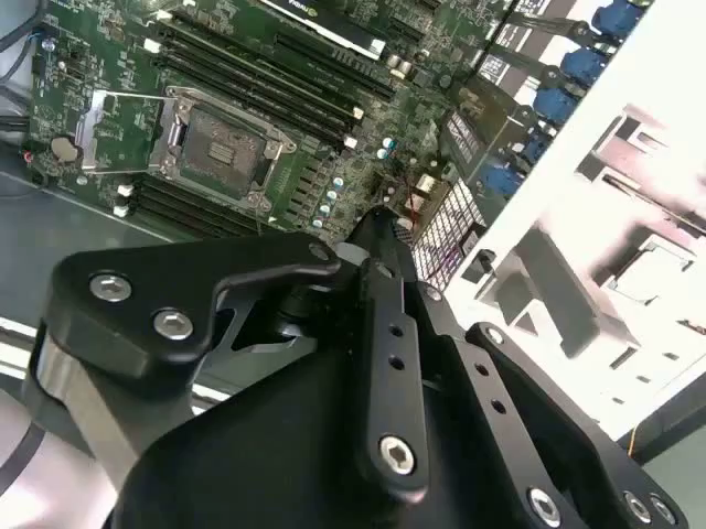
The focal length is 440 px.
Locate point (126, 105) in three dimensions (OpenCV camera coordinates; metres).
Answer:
(-0.170, -0.118, 0.328)

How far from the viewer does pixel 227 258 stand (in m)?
0.10

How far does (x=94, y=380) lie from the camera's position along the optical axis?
0.225 ft

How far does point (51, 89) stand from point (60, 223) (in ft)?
0.33

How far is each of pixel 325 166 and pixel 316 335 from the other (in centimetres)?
25.1

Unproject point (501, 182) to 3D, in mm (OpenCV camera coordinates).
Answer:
(75, -40, 219)

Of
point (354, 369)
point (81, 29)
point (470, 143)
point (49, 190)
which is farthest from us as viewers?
point (49, 190)

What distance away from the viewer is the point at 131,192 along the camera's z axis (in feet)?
1.15

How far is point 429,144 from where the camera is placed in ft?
1.10

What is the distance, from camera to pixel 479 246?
0.21 meters

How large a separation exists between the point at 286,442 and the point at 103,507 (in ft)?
1.43

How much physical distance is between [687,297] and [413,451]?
47.8cm

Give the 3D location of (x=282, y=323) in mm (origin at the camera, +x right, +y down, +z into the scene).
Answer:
(-17, 16, 112)

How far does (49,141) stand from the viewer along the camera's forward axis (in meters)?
0.34

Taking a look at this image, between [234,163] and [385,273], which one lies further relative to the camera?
[234,163]

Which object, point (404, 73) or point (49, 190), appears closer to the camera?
point (404, 73)

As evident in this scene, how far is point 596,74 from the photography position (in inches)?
7.34

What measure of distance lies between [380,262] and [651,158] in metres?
0.33

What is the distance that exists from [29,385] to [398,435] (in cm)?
6.9

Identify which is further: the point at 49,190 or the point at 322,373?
the point at 49,190

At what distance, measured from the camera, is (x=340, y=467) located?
2.67 inches

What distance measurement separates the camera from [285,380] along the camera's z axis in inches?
3.16

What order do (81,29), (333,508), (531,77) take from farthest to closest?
(81,29)
(531,77)
(333,508)
